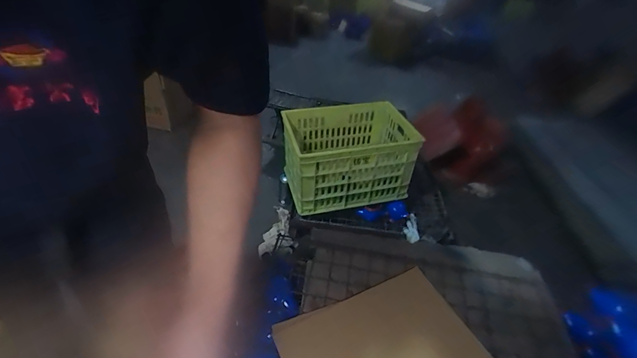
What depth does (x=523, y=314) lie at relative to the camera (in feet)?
2.29

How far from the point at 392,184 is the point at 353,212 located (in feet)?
0.66

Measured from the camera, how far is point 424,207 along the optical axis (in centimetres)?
150.2

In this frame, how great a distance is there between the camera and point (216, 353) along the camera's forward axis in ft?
0.98

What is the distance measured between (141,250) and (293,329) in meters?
0.35

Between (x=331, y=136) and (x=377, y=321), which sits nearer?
(x=377, y=321)

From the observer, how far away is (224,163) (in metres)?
0.35

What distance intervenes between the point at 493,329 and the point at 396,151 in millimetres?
720

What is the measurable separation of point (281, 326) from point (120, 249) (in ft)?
1.15

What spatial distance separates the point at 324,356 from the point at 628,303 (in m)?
0.66

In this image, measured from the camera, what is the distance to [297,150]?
1155 mm

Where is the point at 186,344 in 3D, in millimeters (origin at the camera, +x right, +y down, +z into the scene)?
(-121, 151, 300)

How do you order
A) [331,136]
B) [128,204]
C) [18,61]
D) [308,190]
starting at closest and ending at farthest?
[18,61]
[128,204]
[308,190]
[331,136]

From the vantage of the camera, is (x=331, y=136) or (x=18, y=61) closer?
(x=18, y=61)

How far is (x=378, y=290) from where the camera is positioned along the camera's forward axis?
2.430 feet

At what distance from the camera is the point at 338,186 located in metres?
1.27

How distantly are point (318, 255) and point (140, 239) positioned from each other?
0.43m

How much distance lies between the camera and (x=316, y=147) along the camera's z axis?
4.919 ft

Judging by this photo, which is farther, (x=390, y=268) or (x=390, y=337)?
(x=390, y=268)

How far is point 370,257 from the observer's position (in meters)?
0.81

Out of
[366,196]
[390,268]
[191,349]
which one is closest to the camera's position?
[191,349]

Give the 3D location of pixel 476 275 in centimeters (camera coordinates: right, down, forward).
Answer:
(38.1, 23.2, 79.0)

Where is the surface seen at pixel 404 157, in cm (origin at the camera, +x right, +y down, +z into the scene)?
(32.4, -8.2, 123.1)
